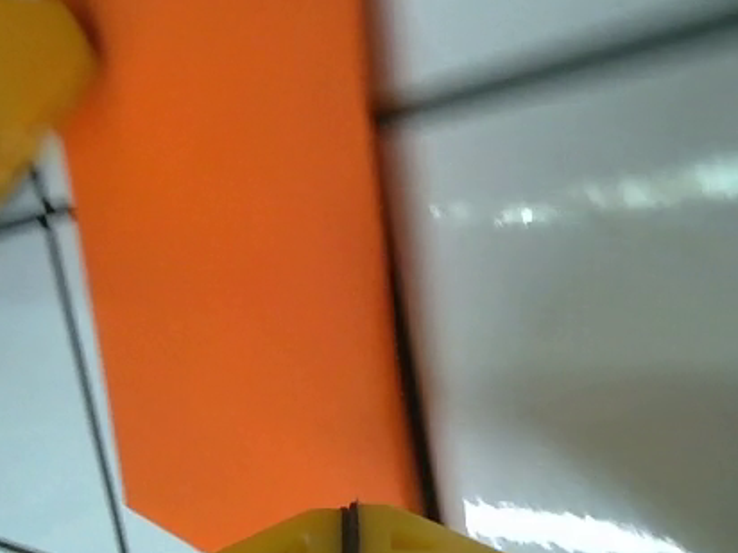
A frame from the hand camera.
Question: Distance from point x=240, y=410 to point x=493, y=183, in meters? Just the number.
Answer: 0.072

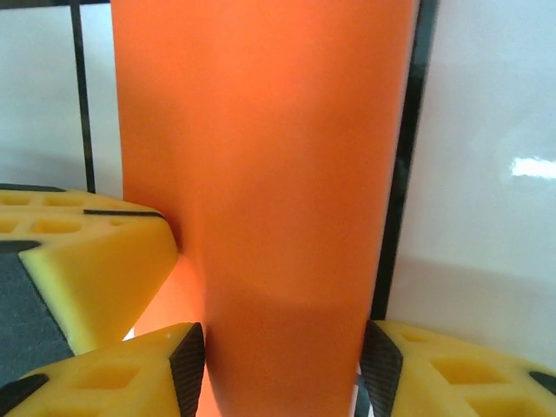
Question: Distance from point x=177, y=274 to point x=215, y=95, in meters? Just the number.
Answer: 0.057

